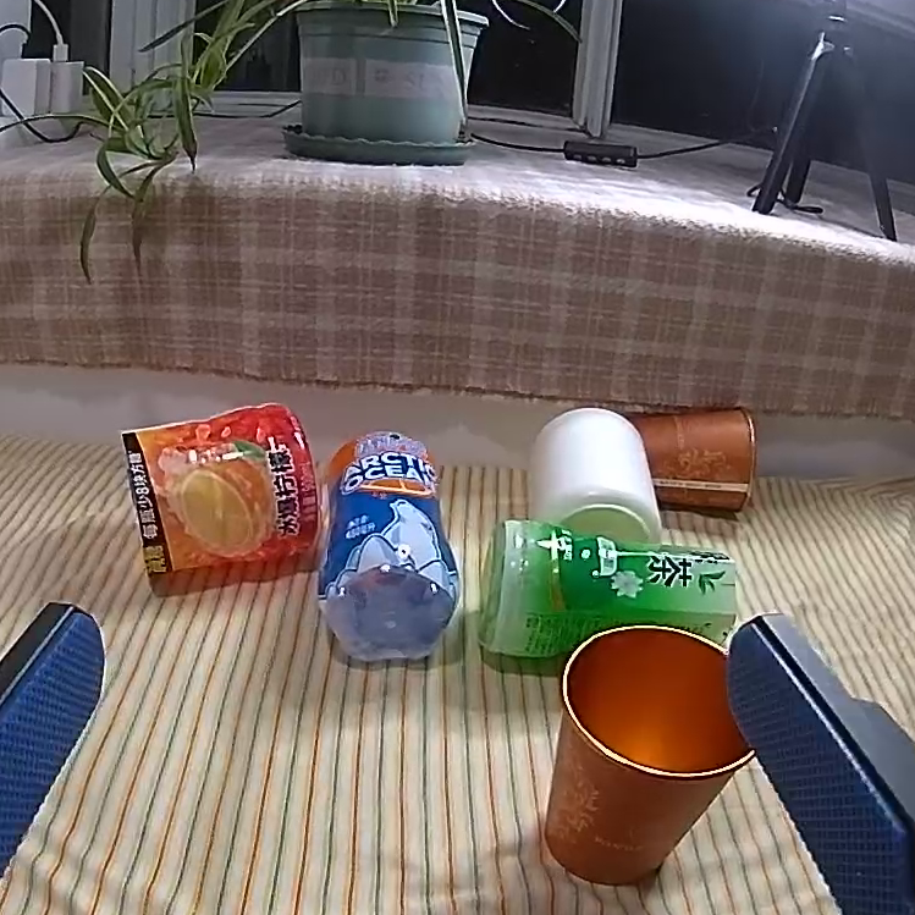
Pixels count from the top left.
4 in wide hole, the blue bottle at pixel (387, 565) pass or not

Yes

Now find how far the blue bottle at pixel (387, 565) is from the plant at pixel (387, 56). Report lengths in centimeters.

Around 35.3 cm.

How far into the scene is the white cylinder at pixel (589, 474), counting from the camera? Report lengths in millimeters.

Somewhere near 390 mm.

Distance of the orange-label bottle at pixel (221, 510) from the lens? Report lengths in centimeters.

Around 36.1 cm.

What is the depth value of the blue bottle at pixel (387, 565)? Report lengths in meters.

Depth: 0.318 m.

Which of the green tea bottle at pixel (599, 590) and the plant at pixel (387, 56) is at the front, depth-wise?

The closer one is the green tea bottle.

